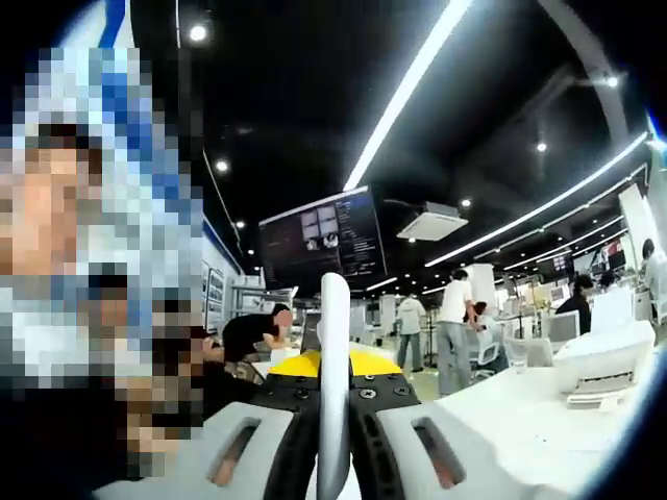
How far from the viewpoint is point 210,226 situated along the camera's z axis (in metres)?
3.108

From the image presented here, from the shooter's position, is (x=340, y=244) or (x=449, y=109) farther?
(x=449, y=109)

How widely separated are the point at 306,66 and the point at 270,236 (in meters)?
1.516

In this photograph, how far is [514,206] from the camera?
9.518ft

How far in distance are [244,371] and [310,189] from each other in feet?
9.217

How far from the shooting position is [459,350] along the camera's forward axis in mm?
2155

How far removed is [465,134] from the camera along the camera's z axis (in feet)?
6.121

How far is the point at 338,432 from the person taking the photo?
0.066m

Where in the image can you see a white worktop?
(511, 427)

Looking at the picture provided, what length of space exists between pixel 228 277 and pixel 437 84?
4863 mm

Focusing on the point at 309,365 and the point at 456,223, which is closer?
the point at 309,365

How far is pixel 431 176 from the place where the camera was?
2.618 m

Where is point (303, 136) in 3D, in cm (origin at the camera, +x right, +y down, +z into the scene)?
(-33.5, -126.8, 213.3)

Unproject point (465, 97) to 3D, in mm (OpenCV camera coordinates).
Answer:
(1246, -1489, 1410)

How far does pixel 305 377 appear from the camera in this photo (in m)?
0.082

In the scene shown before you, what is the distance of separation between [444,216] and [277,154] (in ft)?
8.096

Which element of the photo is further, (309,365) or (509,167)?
(509,167)

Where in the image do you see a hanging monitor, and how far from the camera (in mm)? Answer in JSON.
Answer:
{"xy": [319, 235], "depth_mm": 912}

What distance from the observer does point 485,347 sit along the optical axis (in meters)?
2.181
